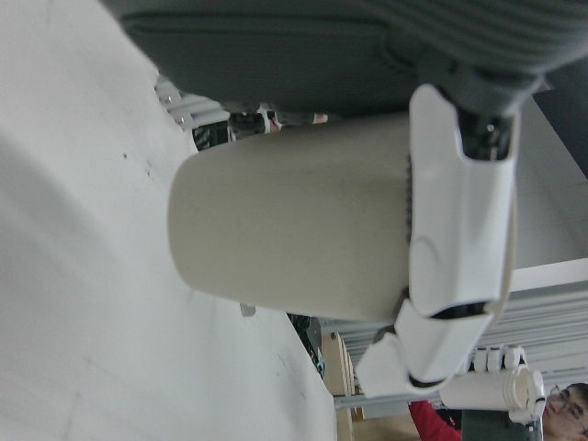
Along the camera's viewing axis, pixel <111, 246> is 36cm out.
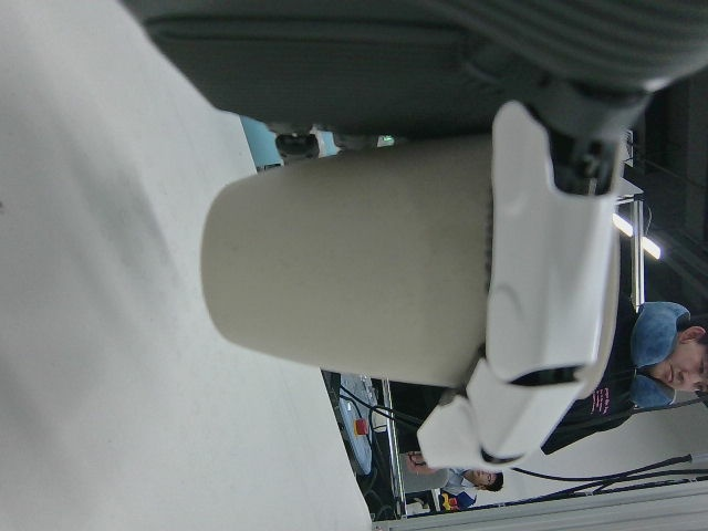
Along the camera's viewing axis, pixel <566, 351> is 8cm out.
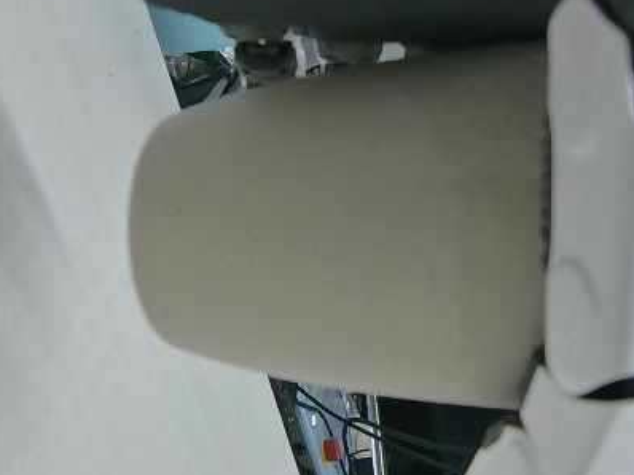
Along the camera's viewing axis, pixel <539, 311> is 10cm out.
